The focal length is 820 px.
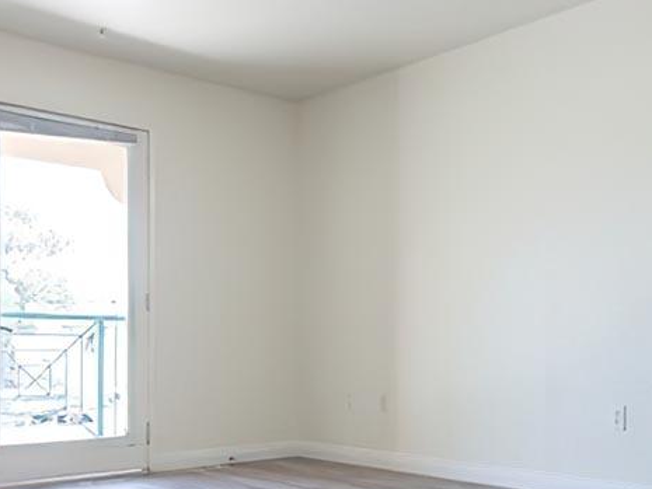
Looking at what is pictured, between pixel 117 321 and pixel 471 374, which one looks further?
pixel 117 321

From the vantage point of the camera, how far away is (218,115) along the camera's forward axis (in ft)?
19.7

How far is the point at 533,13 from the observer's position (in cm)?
442

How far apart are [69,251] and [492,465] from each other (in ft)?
9.43

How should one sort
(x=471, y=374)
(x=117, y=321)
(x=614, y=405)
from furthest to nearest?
(x=117, y=321), (x=471, y=374), (x=614, y=405)

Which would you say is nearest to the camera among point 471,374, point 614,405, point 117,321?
point 614,405

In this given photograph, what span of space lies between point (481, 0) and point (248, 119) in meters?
2.28

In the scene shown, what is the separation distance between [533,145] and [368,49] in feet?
4.19

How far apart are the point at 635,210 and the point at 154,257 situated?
10.2ft

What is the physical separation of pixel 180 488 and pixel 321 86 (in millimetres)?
2892

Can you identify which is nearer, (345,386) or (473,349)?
(473,349)

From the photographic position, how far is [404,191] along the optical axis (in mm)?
5342

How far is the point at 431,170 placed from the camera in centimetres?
514

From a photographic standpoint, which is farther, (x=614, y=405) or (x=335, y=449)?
(x=335, y=449)

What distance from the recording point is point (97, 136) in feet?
18.1

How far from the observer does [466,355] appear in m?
4.73

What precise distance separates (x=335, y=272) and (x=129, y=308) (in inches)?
54.1

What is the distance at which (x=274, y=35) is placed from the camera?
16.5 ft

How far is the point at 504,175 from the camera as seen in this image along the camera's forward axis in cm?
461

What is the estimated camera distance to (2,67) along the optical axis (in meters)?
5.18

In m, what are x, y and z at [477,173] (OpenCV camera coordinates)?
(0.90, -0.41, 4.80)

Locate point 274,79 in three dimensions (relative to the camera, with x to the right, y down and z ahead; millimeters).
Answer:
(-301, -1084, 5846)

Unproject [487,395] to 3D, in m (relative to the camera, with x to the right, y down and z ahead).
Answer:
(0.93, 0.87, 4.55)
